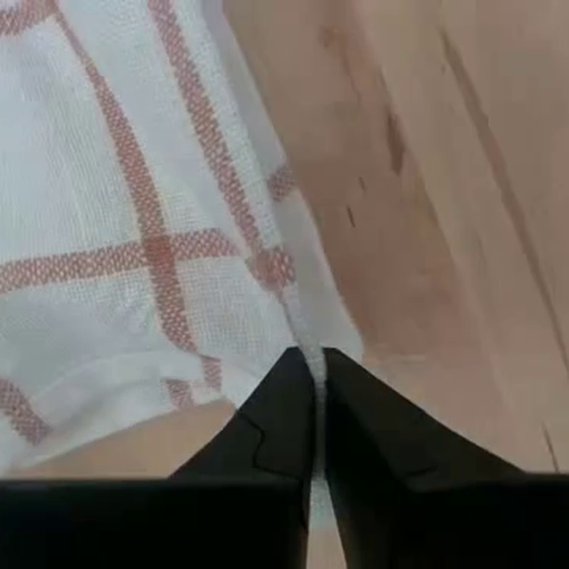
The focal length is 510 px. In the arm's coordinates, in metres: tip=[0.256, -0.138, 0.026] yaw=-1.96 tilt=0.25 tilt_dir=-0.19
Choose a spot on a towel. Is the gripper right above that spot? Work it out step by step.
Towel: at (49, 278)
Going straight down, the gripper lands at: (315, 339)
Error right in the image ≈ -0.075 m
Error up in the image ≈ 0.016 m
Image right, in the arm's axes = (cos(yaw), sin(yaw)) = (cos(-1.96), sin(-1.96)) = (-0.379, -0.925)
Image up, in the arm's axes = (-sin(yaw), cos(yaw)) = (0.925, -0.379)
Move = error right · image right + error up · image up = -0.075 · (-0.379, -0.925) + 0.016 · (0.925, -0.379) = (0.043, 0.063) m
New position = tip + move = (0.256, -0.138) + (0.043, 0.063) = (0.299, -0.075) m
Distance to move = √(0.043² + 0.063²) = 0.076 m
Lined up (within 0.02 m)? 0.076 ≥ 0.02, so no
